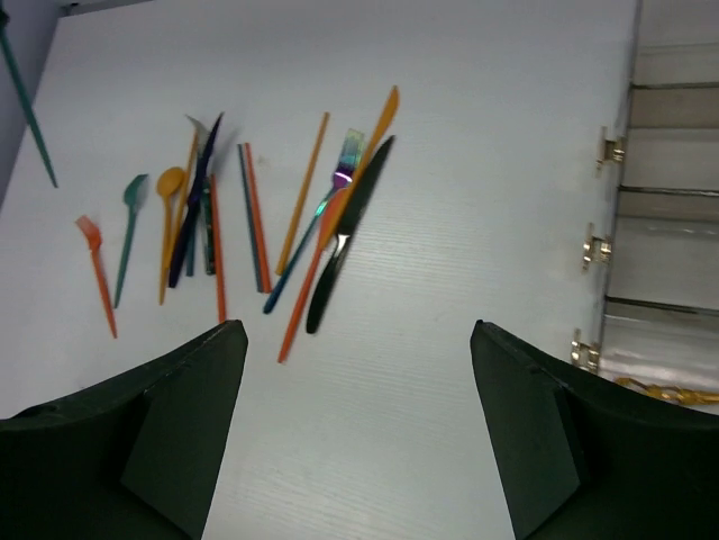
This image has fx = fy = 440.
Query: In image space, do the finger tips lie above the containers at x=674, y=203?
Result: no
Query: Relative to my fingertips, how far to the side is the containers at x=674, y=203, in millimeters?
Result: 232mm to the right
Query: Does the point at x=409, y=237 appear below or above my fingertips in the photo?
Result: above
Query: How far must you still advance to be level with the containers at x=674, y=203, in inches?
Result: about 6.5in
